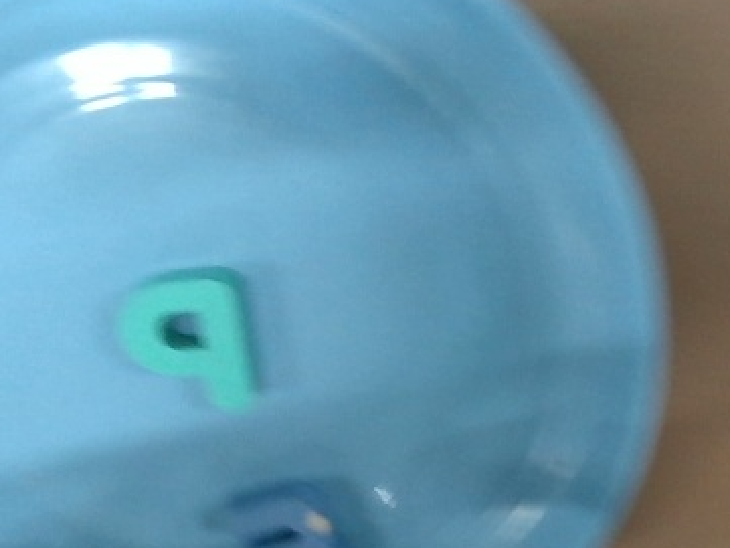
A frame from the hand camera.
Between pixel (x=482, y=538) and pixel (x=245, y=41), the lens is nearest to pixel (x=245, y=41).
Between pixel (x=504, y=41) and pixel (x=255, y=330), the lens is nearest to pixel (x=504, y=41).
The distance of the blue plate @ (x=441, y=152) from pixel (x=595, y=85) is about four centimetres.
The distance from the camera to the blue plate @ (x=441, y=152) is sixteen centimetres.
